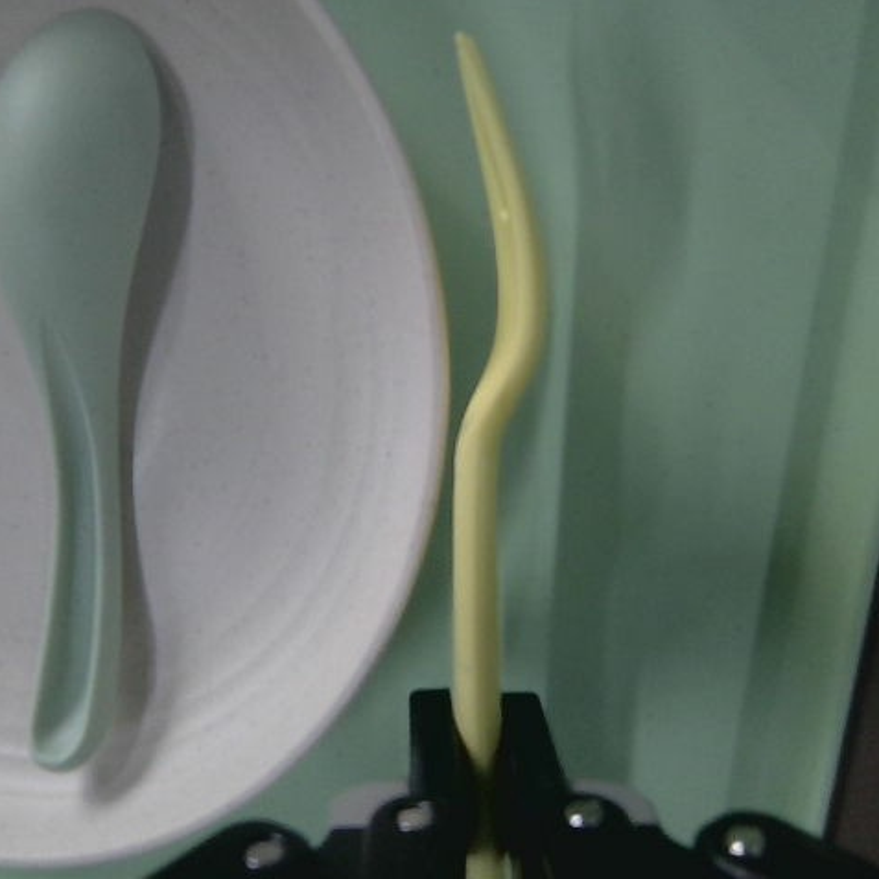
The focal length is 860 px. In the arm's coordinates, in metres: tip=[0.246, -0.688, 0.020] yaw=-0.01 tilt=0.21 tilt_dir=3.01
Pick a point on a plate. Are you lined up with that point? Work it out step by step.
Plate: pixel (286, 358)
Where the gripper would land: (485, 716)
Error right in the image ≈ -0.038 m
Error up in the image ≈ 0.074 m
Image right, in the arm's axes = (cos(yaw), sin(yaw)) = (cos(-0.01), sin(-0.01)) = (1.000, -0.010)
Image up, in the arm's axes = (-sin(yaw), cos(yaw)) = (0.010, 1.000)
Move = error right · image right + error up · image up = -0.038 · (1.000, -0.010) + 0.074 · (0.010, 1.000) = (-0.037, 0.074) m
Target = tip + move = (0.246, -0.688) + (-0.037, 0.074) = (0.209, -0.614) m
Distance to move = √((-0.037)² + 0.074²) = 0.083 m
Lined up (within 0.02 m)? 0.083 ≥ 0.02, so no
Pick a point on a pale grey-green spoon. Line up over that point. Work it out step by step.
Pale grey-green spoon: pixel (72, 118)
Where the gripper would land: (485, 716)
Error right in the image ≈ -0.075 m
Error up in the image ≈ 0.120 m
Image right, in the arm's axes = (cos(yaw), sin(yaw)) = (cos(-0.01), sin(-0.01)) = (1.000, -0.010)
Image up, in the arm's axes = (-sin(yaw), cos(yaw)) = (0.010, 1.000)
Move = error right · image right + error up · image up = -0.075 · (1.000, -0.010) + 0.120 · (0.010, 1.000) = (-0.074, 0.121) m
Target = tip + move = (0.246, -0.688) + (-0.074, 0.121) = (0.172, -0.567) m
Distance to move = √((-0.074)² + 0.121²) = 0.142 m
Lined up before moving (within 0.02 m)? 0.142 ≥ 0.02, so no
